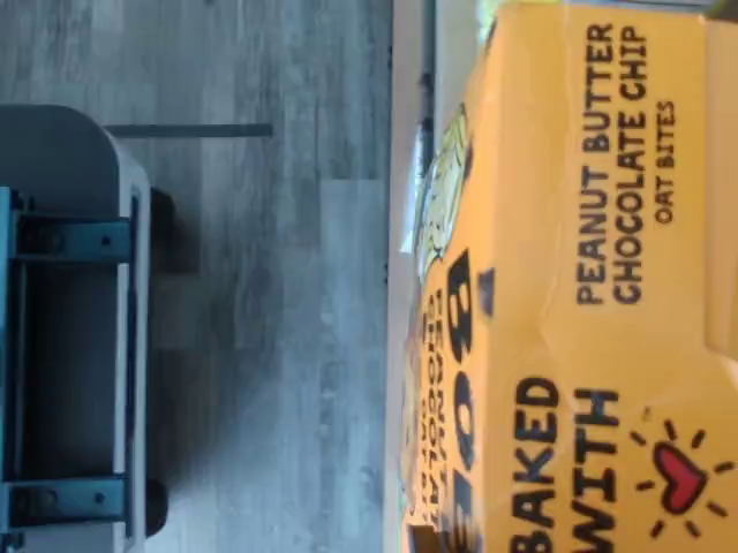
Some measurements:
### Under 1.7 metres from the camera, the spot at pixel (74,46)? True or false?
True

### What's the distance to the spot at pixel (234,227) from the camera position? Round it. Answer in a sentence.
Along the camera's viewing axis, the spot at pixel (234,227) is 1.01 metres out.

